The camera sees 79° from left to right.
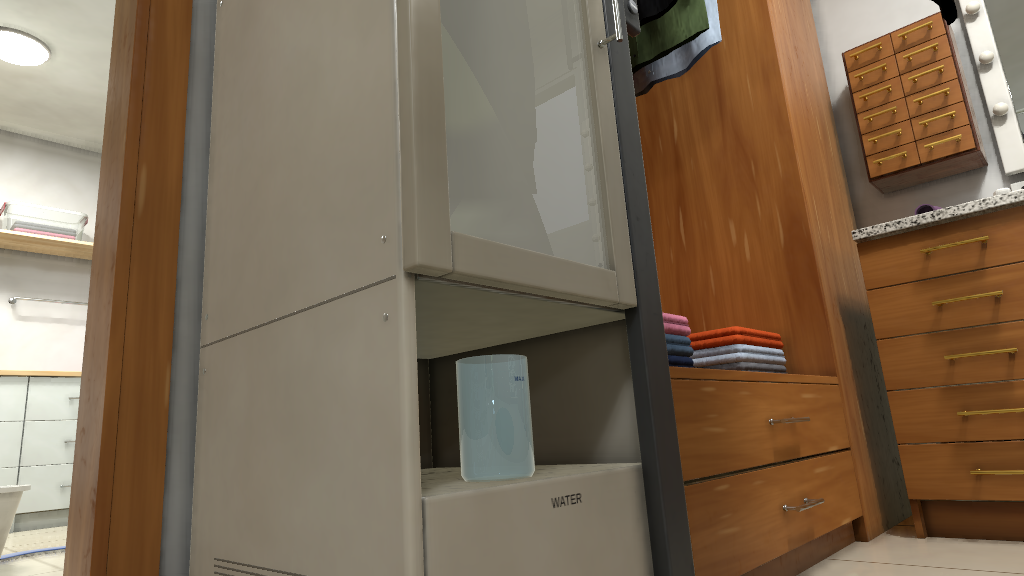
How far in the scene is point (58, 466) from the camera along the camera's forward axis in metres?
3.496

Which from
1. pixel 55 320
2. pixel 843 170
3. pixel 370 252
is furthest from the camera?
pixel 55 320

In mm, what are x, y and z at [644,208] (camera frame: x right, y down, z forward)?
(221, -133, 1038)

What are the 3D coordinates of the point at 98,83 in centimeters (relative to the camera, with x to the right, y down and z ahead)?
(-239.9, -118.7, 361.3)

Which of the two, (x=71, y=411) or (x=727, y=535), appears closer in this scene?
(x=727, y=535)

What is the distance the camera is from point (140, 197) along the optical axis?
1.025m

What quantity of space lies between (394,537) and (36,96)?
4322mm

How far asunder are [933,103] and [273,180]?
6.513ft

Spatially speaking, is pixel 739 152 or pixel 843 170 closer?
pixel 739 152

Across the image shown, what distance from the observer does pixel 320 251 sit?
800 mm

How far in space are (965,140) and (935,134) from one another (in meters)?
0.082

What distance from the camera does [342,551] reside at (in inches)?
26.98

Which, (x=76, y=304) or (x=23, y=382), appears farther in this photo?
(x=76, y=304)

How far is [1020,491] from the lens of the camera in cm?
144.8

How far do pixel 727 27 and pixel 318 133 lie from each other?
1.665 m

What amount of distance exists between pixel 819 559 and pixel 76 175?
488.3cm

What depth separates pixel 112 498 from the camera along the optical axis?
2.992 ft

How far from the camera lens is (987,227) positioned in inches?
61.11

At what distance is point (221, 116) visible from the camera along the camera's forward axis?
3.610 ft

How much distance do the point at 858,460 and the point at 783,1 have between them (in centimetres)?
149.1

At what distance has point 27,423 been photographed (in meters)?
3.436

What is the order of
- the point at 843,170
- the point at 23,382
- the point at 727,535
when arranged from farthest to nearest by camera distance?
the point at 23,382, the point at 843,170, the point at 727,535

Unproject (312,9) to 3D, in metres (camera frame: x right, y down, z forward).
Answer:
(-0.289, -0.404, 0.902)
